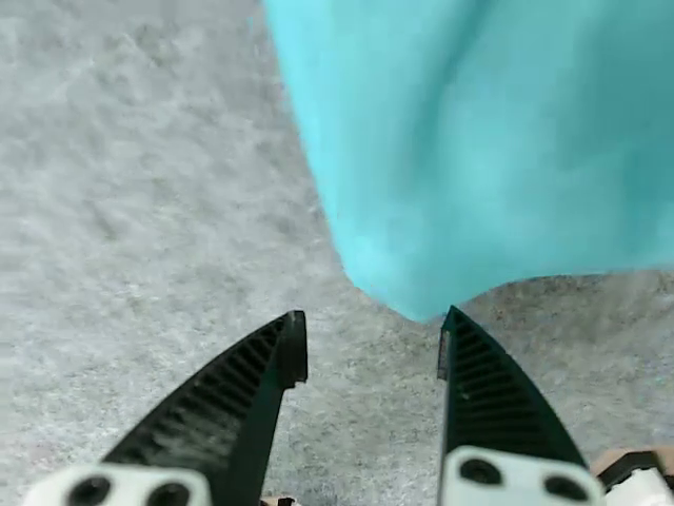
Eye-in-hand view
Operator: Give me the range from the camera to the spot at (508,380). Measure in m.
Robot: 0.100 m, roughly.
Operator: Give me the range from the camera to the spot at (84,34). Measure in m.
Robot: 0.142 m, roughly.
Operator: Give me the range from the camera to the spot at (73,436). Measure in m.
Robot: 0.249 m, roughly.
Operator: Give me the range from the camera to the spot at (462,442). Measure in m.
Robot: 0.084 m, roughly.
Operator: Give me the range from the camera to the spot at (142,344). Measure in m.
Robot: 0.211 m, roughly.
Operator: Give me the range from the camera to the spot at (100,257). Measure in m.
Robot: 0.186 m, roughly.
